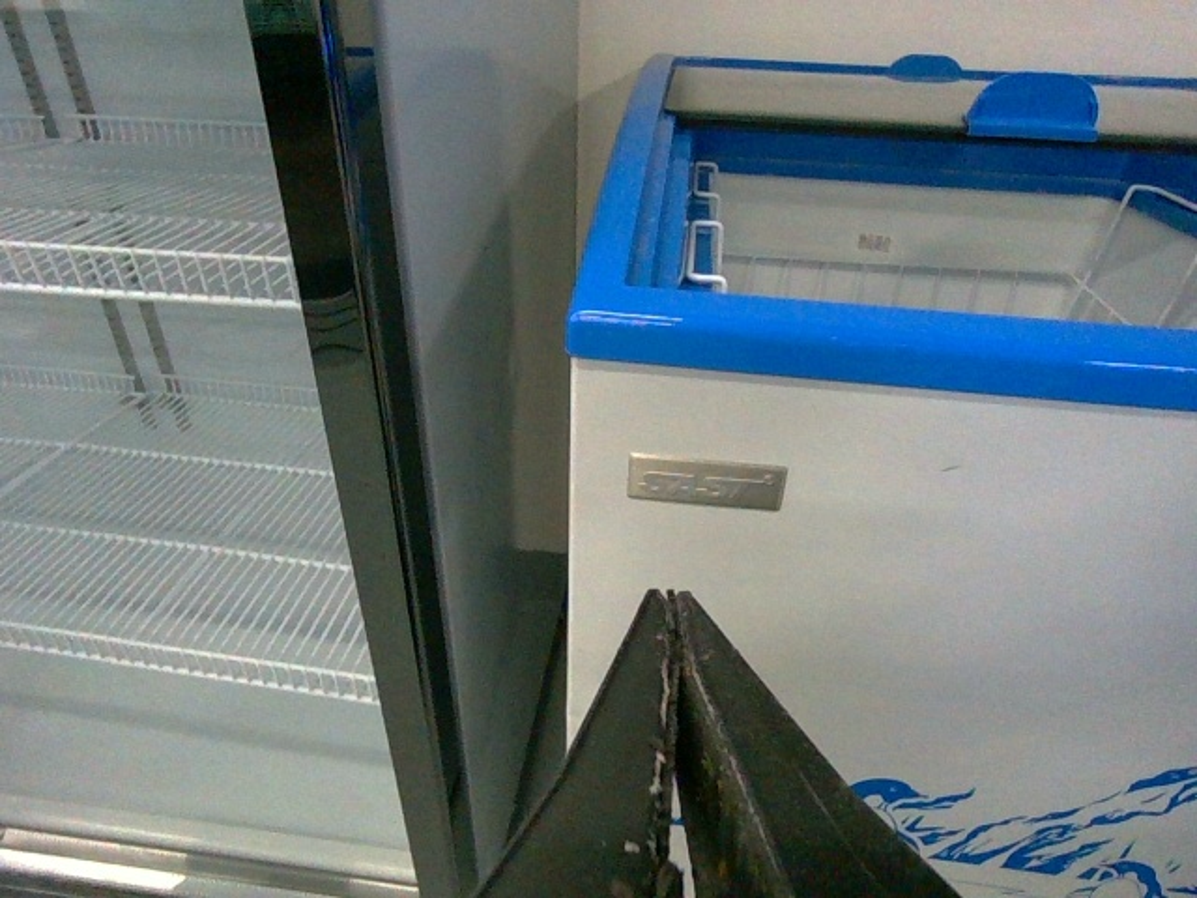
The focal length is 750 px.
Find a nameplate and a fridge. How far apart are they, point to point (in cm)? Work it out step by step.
Nameplate: pixel (704, 483), depth ≈ 34.2 cm
Fridge: pixel (881, 487), depth ≈ 33.3 cm
Difference across the image ≈ 7.8 cm
Depth difference = 34.2 − 33.3 = 0.9 cm
Total distance = √(difference across the image² + depth difference²) = √(7.8² + 0.9²) = 7.9 cm
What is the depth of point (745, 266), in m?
0.815
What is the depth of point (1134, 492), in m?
0.319
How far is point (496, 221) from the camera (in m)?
0.532
